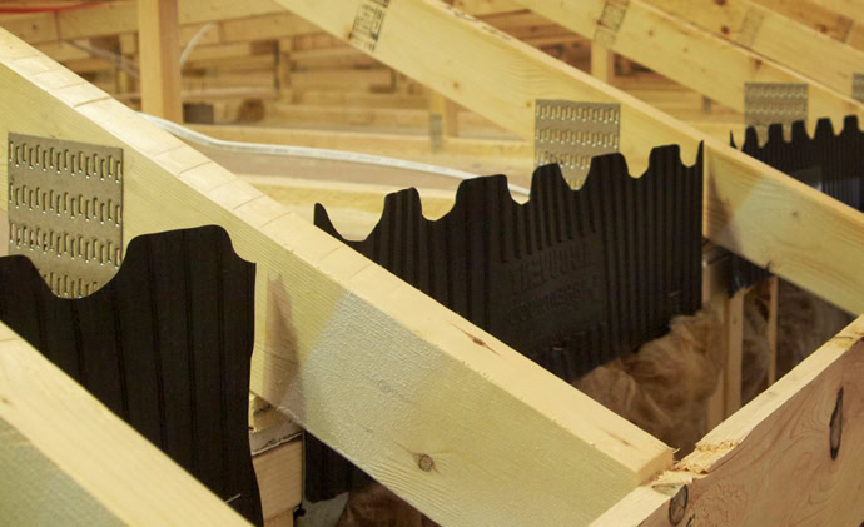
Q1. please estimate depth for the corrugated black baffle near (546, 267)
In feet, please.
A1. approximately 5.8 ft

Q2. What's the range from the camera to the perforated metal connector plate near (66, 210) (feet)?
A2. approximately 4.8 ft

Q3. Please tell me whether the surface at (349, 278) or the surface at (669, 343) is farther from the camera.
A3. the surface at (669, 343)

